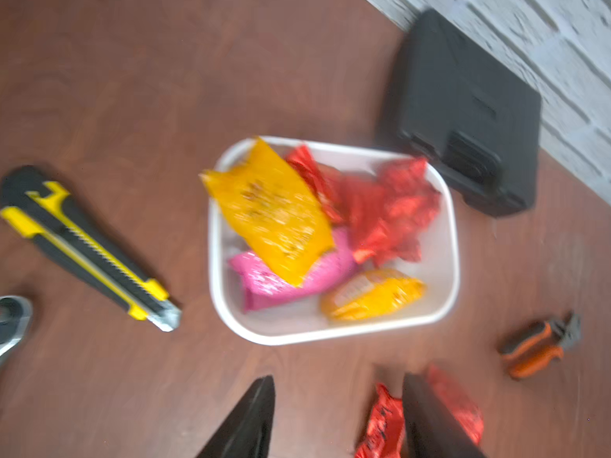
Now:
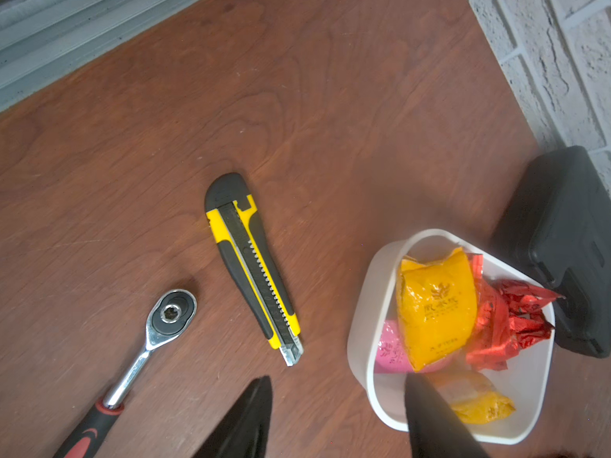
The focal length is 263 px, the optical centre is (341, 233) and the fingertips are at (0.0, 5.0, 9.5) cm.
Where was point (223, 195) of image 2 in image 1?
[16, 191]
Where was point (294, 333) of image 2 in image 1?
[161, 298]
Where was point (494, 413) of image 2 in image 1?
[400, 297]
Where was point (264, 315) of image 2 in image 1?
[114, 290]
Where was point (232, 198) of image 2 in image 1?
[26, 190]
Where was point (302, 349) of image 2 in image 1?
[181, 312]
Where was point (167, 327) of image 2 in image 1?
[0, 336]
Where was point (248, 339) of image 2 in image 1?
[115, 322]
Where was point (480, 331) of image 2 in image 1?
[358, 224]
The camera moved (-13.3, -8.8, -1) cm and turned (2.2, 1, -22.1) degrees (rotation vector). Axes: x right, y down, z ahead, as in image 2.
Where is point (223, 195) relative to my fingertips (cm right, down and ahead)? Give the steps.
In image 1: (16, 191)
Lens distortion: small
With the camera's turn undone = (16, 191) rotated by (-2.2, -1, 22.1) degrees = (47, 80)
Parallax in x = 47 - 223 = -176 px
Pixels from centre = 47 - 341 = -294 px
Depth = (focal length * move right - pixels from centre * move ahead) / parallax = (263 * (-13.3) - (-294) * (-1)) / (-176) = (-3497.9 - 294) / (-176) = -3791.9 / (-176) = 21.5 cm
Right of the camera ~ -9.7 cm
Down from the camera ~ -2.9 cm
Offset = (right, down, depth) - fingertips = (-9.7, -2.9, 21.5) - (0.0, 5.0, 9.5) = (-9.7, -7.9, 12.0) cm
Between the fingers? no
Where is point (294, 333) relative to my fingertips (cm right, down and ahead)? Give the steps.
In image 1: (161, 298)
Lens distortion: small
With the camera's turn undone = (161, 298) rotated by (-2.2, -1, 22.1) degrees = (140, 234)
Parallax in x = 140 - 294 = -154 px
Pixels from centre = 140 - 341 = -201 px
Depth = (focal length * move right - pixels from centre * move ahead) / parallax = (263 * (-13.3) - (-201) * (-1)) / (-154) = (-3497.9 - 201) / (-154) = -3698.9 / (-154) = 24.0 cm
Right of the camera ~ -4.3 cm
Down from the camera ~ 8.5 cm
Offset = (right, down, depth) - fingertips = (-4.3, 8.5, 24.0) - (0.0, 5.0, 9.5) = (-4.3, 3.5, 14.5) cm
Between the fingers? no
